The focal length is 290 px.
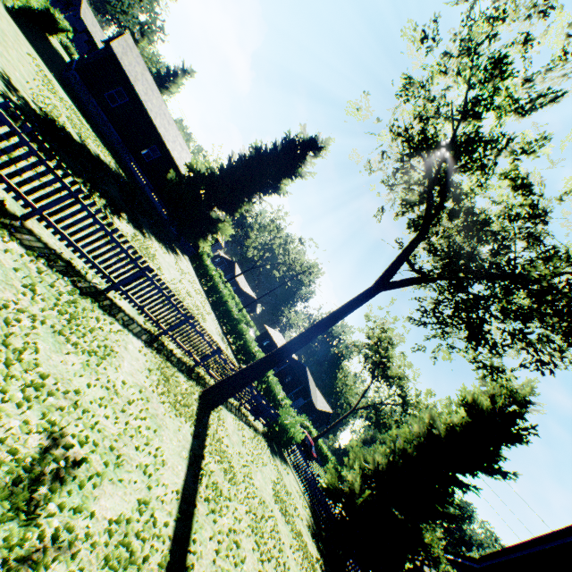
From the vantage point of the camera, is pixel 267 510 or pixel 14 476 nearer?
pixel 14 476

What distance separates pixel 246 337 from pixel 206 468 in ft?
64.3

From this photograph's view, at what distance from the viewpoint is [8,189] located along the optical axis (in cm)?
580

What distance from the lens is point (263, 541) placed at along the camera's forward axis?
8.52 m

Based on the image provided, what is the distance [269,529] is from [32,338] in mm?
9490

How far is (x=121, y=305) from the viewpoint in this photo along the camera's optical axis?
8539 mm

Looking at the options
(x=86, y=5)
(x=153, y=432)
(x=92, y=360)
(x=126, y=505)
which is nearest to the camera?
(x=126, y=505)

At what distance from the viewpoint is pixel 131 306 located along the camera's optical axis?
8.73 m

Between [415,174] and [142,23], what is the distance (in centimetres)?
4291

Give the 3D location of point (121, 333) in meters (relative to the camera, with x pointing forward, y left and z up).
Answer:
(7.40, 4.27, -1.24)

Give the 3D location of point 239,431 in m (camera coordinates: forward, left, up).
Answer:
(12.97, 2.09, -6.59)

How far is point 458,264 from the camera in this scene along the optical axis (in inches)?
404

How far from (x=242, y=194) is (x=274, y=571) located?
94.4 feet

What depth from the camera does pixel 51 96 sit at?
15172mm

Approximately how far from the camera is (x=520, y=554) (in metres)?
4.55

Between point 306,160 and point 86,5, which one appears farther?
point 86,5

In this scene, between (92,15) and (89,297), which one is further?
(92,15)

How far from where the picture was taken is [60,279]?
245 inches

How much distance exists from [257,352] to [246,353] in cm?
106

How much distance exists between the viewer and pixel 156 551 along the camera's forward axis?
175 inches

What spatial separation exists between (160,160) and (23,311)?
29.1 meters

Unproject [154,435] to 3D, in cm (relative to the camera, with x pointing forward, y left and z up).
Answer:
(623, 287, -326)

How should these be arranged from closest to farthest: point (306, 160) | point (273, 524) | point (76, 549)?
point (76, 549), point (273, 524), point (306, 160)
